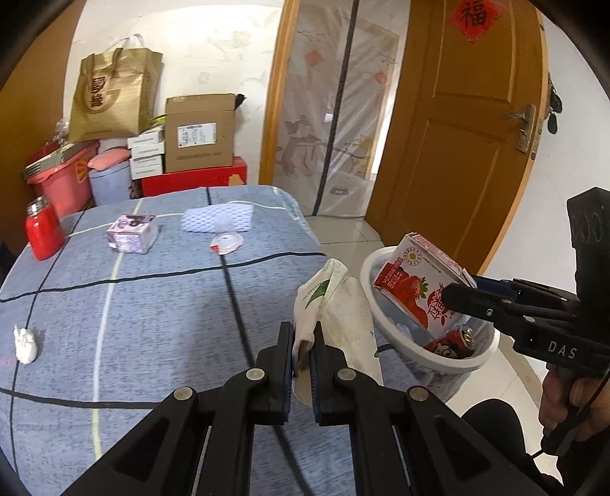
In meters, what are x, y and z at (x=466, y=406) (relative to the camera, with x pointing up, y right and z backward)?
(-0.542, 0.638, -0.620)

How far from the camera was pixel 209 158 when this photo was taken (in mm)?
706

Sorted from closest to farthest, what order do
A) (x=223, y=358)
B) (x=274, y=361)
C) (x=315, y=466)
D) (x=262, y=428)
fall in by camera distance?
(x=274, y=361) → (x=315, y=466) → (x=262, y=428) → (x=223, y=358)

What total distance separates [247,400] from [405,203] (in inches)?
51.76

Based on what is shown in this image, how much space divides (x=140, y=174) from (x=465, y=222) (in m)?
1.197

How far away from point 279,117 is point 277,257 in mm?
812

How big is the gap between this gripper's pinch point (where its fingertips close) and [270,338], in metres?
0.095

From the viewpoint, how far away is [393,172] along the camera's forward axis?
1284mm

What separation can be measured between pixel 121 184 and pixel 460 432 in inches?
36.64

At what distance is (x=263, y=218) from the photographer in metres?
0.381

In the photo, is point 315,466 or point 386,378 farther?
point 386,378

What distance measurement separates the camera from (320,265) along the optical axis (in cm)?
31.3

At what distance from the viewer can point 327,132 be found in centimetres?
119.9

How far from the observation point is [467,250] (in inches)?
28.22

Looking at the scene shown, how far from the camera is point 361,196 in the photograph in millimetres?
1578

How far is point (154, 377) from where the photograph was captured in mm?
156

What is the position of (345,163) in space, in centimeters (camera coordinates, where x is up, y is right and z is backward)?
(65.3, 27.1, -137.1)

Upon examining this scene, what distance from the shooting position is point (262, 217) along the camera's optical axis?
0.383 meters

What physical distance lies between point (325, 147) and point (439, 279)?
4.345 ft

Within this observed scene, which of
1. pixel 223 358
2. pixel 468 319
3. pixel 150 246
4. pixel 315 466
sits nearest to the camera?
pixel 315 466

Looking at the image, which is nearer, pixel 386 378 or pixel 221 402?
pixel 221 402

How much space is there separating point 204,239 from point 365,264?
0.780ft

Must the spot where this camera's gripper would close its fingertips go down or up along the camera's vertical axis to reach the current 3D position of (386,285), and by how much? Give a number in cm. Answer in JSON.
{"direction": "up", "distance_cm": 2.0}

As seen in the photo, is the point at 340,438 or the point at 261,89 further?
the point at 261,89

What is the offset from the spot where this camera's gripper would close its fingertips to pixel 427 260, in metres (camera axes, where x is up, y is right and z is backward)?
(0.039, 0.089, -0.020)

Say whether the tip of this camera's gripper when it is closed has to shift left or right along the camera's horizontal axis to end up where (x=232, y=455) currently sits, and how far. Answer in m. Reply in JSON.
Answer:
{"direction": "left", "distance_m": 0.017}

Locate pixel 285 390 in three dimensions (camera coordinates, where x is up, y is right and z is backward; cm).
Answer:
(-4.4, -0.6, -7.6)
